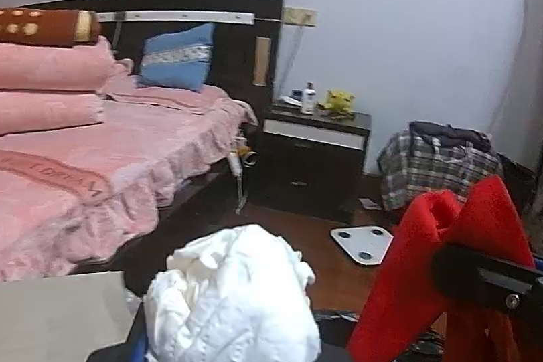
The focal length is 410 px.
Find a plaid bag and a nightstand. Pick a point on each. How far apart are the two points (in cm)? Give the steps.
Plaid bag: pixel (416, 164), depth ≈ 172.7 cm
Nightstand: pixel (308, 164), depth ≈ 182.5 cm
Gap in the image plane ≈ 49.7 cm
Depth gap = 182.5 - 172.7 = 9.8 cm
Distance = sqrt(gap in the image plane^2 + depth gap^2) = sqrt(49.7^2 + 9.8^2) = 50.7 cm
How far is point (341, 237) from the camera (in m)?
1.743
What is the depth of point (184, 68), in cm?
192.7
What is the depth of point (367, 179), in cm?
204.5
